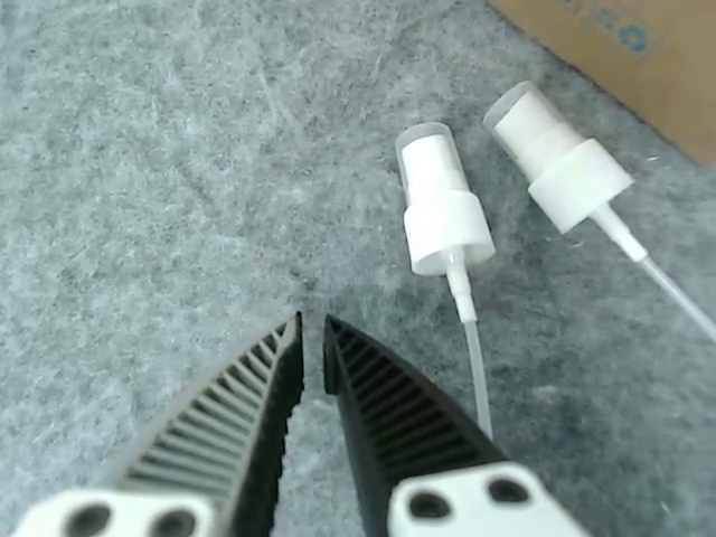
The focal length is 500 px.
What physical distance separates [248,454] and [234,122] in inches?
4.13

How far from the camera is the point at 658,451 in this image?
4.93 inches

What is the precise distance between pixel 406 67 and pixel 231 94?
0.178 ft

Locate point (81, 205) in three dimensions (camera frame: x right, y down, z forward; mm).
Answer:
(-85, -21, 156)

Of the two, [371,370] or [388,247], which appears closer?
[371,370]

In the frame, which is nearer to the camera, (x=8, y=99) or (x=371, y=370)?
(x=371, y=370)

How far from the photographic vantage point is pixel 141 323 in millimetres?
148

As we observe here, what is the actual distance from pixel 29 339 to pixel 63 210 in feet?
0.132

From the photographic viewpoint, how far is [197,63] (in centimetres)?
16.0

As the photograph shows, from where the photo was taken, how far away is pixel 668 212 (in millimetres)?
134

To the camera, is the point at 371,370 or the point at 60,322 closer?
the point at 371,370

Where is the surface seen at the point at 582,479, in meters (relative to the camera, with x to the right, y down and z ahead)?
(0.056, 0.051, 0.126)

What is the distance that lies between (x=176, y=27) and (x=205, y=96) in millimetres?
27

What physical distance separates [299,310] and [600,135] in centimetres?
9.6

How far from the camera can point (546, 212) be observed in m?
0.131

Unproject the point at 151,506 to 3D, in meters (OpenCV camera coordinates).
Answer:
(-0.029, 0.033, 0.072)

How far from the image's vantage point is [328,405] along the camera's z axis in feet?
0.449

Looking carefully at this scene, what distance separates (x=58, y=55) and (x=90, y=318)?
0.291 feet

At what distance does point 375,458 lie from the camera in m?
0.087

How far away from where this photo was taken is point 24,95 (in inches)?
6.51

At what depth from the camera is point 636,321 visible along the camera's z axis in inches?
5.16
